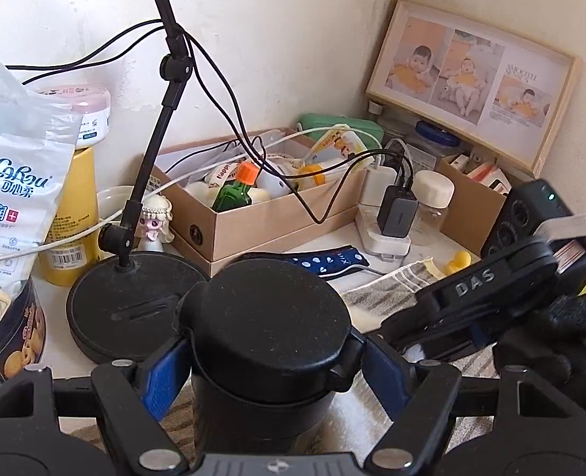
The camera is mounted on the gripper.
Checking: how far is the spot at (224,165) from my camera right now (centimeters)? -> around 54.9cm
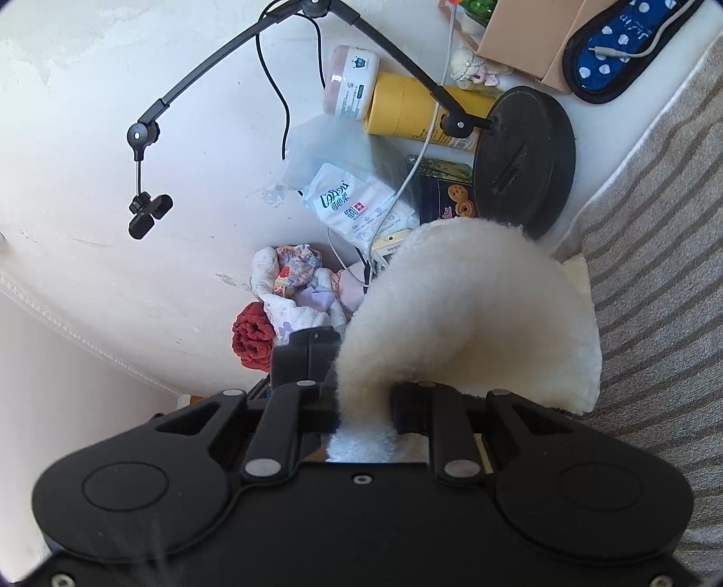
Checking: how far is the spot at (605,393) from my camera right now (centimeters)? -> around 17.6cm
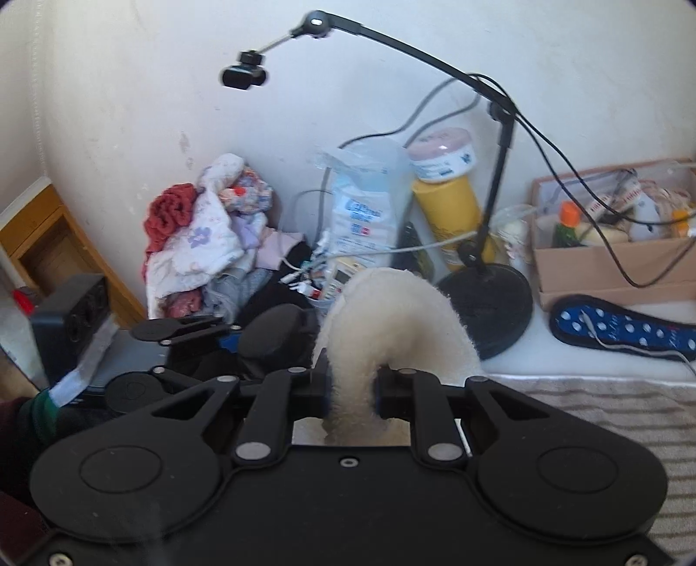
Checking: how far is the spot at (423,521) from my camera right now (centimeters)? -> around 3.9cm
